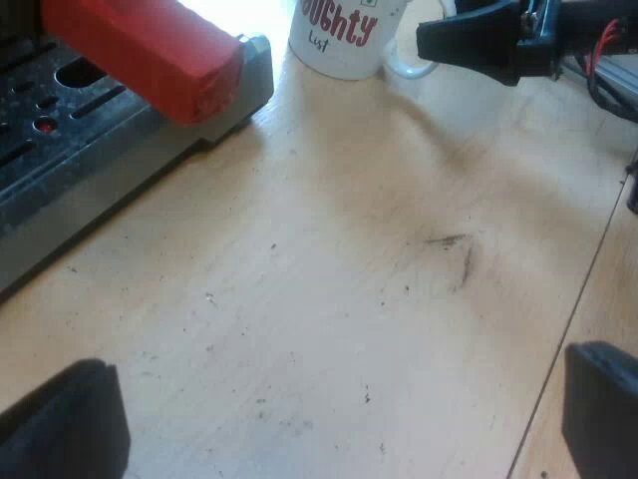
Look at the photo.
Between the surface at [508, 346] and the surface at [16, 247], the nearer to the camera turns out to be the surface at [16, 247].
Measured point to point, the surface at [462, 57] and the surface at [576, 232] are 15 cm apart.
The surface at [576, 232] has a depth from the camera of 44 cm.
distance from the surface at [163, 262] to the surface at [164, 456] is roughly 10 cm
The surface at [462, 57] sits 42 cm from the camera.
